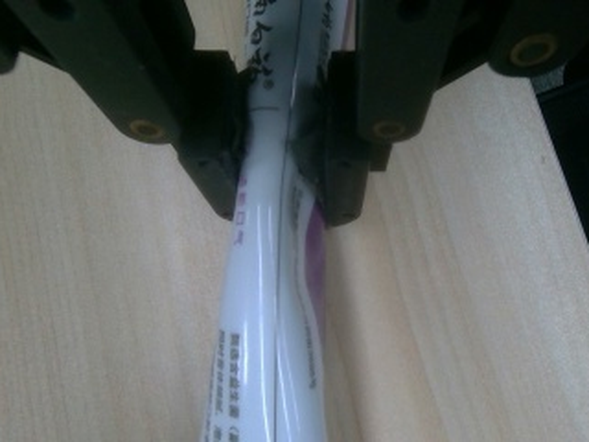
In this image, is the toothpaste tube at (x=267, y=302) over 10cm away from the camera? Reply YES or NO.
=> NO
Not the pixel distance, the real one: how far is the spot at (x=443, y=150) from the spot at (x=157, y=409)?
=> 10.9cm
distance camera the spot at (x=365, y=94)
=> 6.0cm
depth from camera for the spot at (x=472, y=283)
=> 10.8cm
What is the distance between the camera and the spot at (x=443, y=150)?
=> 11.7cm
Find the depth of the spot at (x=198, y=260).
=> 11.9cm
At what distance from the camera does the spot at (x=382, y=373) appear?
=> 10.9cm
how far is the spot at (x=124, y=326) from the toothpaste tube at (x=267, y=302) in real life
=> 6.2cm
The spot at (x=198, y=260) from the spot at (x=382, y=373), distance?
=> 6.1cm
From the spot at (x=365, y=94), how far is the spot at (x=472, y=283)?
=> 7.2cm
